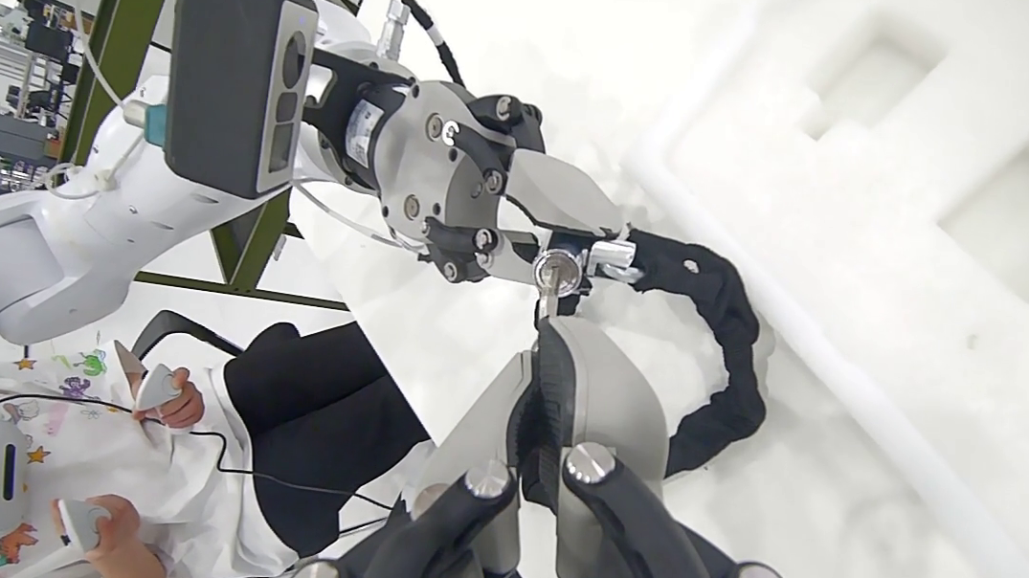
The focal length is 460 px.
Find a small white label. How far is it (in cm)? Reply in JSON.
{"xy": [366, 116], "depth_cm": 23.5}
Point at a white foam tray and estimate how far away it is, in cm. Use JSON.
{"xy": [928, 147], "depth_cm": 18.6}
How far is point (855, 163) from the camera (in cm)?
20.3
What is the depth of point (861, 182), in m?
0.20
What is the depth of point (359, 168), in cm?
24.9
